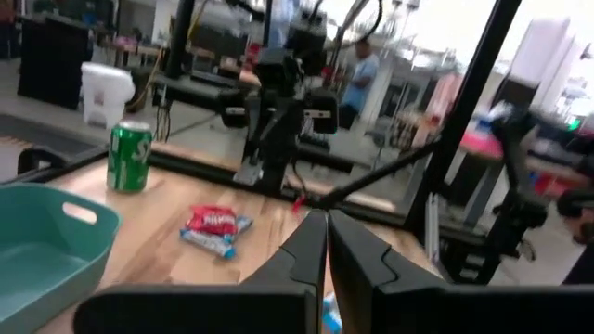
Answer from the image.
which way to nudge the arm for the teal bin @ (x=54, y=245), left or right left
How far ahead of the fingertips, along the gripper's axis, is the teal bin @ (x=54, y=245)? about 21.1 centimetres
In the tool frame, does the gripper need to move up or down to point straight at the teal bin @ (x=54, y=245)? down
